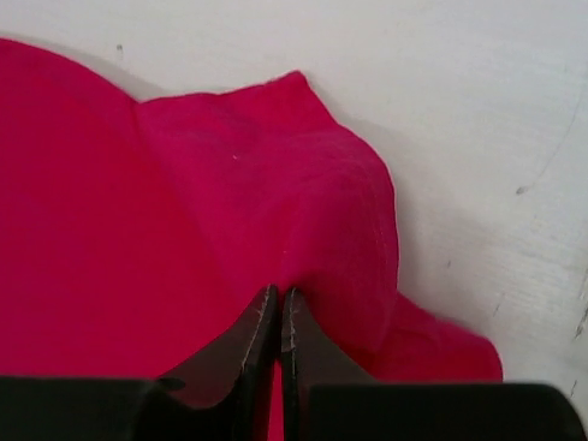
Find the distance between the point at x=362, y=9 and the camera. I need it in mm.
The camera is 271 millimetres from the point at x=362, y=9.

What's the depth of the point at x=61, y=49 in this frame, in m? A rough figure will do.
I'd estimate 0.34 metres.

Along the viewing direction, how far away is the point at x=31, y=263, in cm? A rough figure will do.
Close to 33 centimetres.

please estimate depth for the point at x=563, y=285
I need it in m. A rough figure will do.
About 0.23 metres.

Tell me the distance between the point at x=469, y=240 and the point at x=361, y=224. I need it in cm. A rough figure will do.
Approximately 8 centimetres.

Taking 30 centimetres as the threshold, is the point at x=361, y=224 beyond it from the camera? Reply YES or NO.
NO

